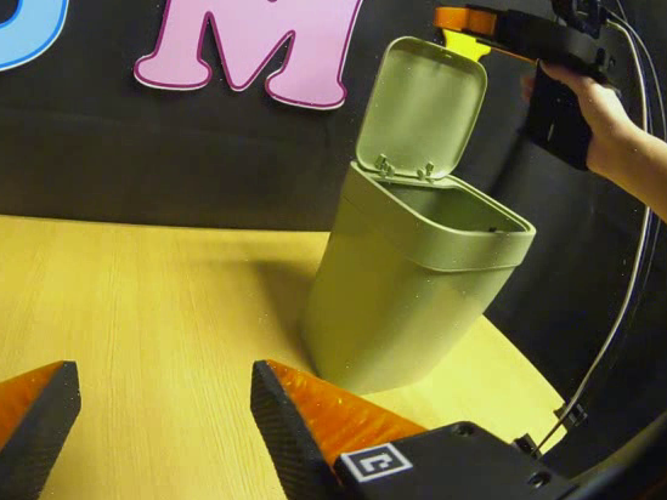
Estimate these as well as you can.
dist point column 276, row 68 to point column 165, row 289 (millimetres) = 430
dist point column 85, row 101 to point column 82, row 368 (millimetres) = 437
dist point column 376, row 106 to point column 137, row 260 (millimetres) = 473
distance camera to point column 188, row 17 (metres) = 0.418
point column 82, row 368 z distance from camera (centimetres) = 37.7
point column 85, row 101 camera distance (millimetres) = 443
